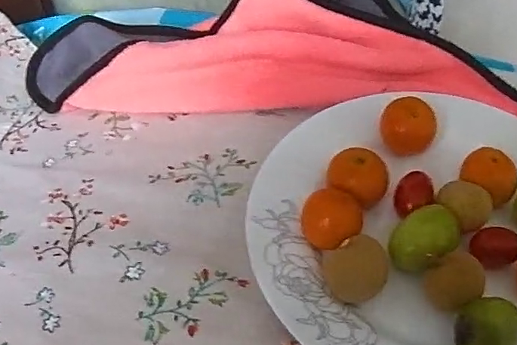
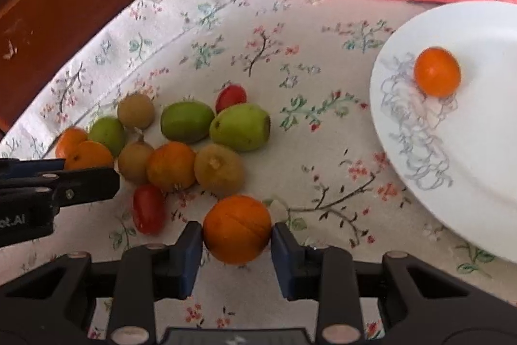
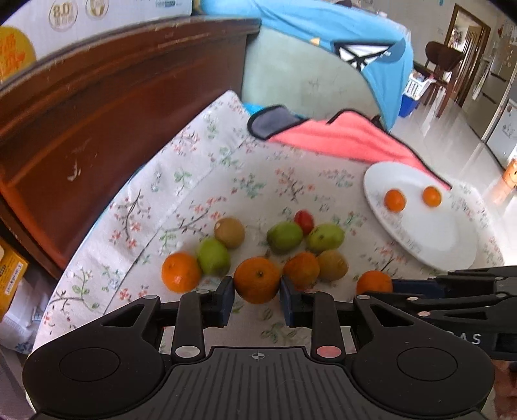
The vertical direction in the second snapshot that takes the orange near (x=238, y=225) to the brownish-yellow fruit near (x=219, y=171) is up.
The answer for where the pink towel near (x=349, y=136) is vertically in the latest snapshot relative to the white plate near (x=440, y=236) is up.
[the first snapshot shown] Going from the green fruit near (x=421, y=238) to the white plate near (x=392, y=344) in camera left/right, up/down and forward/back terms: 2 centimetres to the left, 5 centimetres down and 1 centimetre back.
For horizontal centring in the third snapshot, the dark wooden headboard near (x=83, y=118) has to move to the right.
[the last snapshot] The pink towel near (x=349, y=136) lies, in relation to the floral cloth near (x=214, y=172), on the right side of it in the image.
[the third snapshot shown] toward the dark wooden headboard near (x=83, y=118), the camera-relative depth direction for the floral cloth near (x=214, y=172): closer
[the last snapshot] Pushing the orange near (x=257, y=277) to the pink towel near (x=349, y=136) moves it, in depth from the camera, farther
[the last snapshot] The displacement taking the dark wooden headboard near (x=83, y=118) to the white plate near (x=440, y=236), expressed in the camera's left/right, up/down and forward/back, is 40 centimetres to the right, 10 centimetres down and 12 centimetres forward.
